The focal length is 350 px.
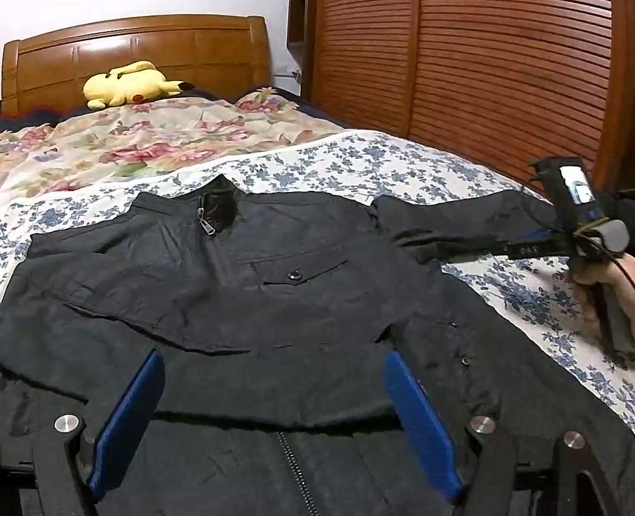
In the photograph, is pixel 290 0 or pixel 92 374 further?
pixel 290 0

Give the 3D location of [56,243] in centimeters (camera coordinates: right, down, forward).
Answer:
(-31.4, -1.9, 33.9)

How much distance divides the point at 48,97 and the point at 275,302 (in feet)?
5.215

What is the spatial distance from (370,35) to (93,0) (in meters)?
1.303

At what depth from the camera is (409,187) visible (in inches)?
24.17

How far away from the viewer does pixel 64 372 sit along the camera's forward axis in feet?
0.681

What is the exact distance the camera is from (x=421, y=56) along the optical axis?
35.50 inches

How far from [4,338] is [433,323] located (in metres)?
0.375

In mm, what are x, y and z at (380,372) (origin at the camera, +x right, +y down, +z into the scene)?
(49, 84, 249)

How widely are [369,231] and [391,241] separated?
37mm

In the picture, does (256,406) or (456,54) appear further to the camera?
(456,54)

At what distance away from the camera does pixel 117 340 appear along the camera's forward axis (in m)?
0.250

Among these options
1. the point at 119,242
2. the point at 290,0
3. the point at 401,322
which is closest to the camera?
the point at 401,322

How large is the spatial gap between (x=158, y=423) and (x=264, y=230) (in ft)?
0.956

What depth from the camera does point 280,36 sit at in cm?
163.0

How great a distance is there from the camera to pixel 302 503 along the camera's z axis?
0.163m

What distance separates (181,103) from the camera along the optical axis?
1.240 meters

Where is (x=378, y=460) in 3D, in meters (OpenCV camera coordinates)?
(0.042, 0.127, 0.193)

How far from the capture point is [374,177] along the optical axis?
643mm

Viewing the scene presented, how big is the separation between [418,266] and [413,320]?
0.122m

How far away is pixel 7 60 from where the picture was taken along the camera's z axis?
93.0 cm

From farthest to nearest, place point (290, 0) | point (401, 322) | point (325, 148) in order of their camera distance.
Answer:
1. point (290, 0)
2. point (325, 148)
3. point (401, 322)
